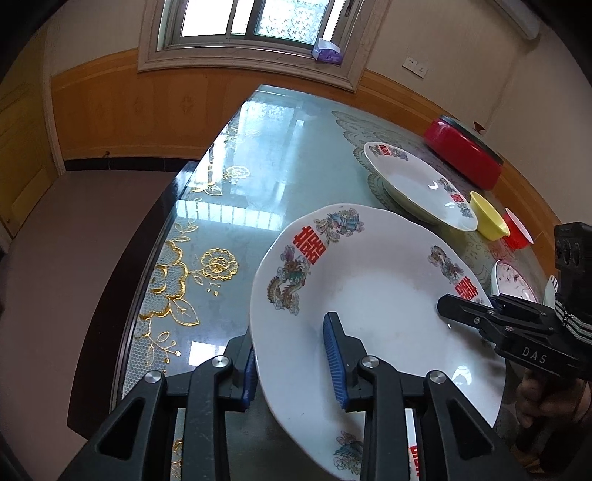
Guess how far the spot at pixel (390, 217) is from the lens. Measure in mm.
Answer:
approximately 170 millimeters
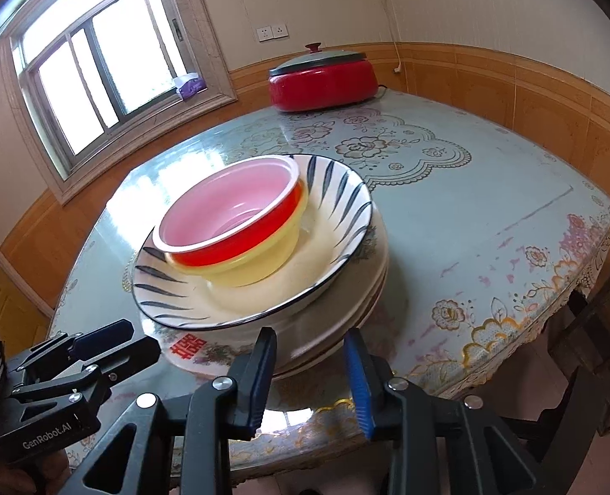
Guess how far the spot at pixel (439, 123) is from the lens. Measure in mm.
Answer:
approximately 430 millimeters
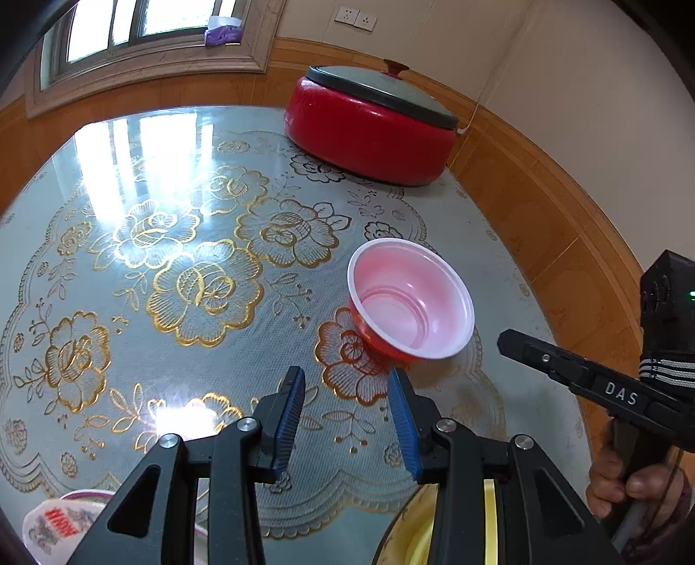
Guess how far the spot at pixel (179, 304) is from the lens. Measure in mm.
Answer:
approximately 200 millimeters
